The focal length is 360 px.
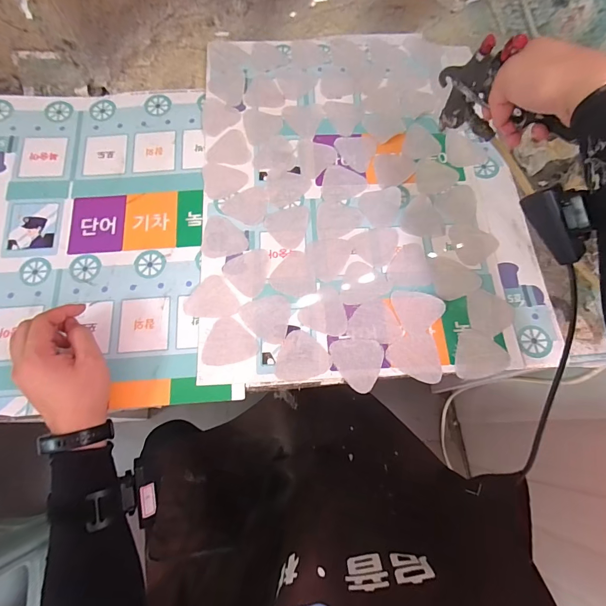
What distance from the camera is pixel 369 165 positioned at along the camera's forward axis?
1.677 feet

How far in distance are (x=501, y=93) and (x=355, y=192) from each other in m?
0.20

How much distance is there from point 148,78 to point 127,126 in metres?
0.09

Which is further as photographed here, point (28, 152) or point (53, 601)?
point (28, 152)

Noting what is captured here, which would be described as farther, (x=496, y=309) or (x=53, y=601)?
(x=496, y=309)

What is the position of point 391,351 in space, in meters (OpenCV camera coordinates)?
(0.105, 0.057, 0.428)

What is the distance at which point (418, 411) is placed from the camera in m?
1.08

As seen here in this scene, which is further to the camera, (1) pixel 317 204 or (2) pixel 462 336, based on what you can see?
(1) pixel 317 204

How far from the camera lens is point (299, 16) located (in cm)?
60.2

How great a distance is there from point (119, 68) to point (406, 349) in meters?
0.58

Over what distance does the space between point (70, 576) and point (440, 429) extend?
97.1cm

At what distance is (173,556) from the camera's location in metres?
0.56

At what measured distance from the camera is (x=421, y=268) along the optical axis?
1.522 ft

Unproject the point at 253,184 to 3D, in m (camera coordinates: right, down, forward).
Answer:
(-0.069, -0.164, 0.503)

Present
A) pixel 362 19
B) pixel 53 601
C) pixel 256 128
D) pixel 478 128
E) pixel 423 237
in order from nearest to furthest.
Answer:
pixel 53 601
pixel 478 128
pixel 423 237
pixel 256 128
pixel 362 19

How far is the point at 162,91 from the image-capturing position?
0.55 m

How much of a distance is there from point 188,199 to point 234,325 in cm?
19.2

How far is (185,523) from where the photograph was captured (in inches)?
22.57

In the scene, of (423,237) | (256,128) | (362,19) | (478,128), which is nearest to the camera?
(478,128)

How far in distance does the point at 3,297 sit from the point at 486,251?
63.2cm

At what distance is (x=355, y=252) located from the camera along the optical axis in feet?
1.54

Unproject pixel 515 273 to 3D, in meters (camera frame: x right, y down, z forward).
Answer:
(0.273, -0.038, 0.464)

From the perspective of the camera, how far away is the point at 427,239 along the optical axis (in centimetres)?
47.7
